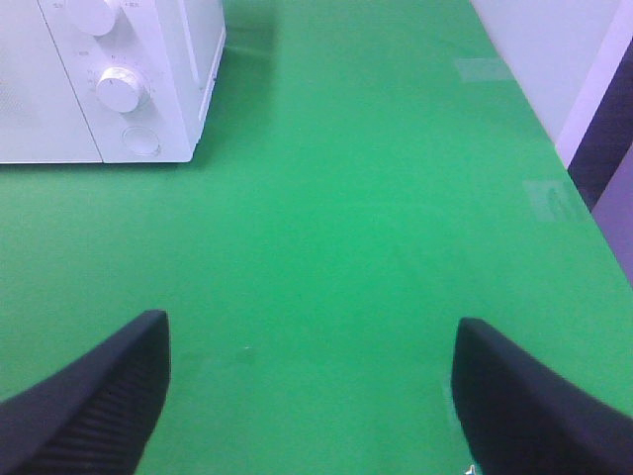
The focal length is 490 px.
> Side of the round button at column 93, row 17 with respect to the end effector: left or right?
left
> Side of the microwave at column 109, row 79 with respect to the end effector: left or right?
left
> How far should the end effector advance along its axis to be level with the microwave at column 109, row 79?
340 mm
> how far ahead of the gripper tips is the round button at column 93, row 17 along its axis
318 mm
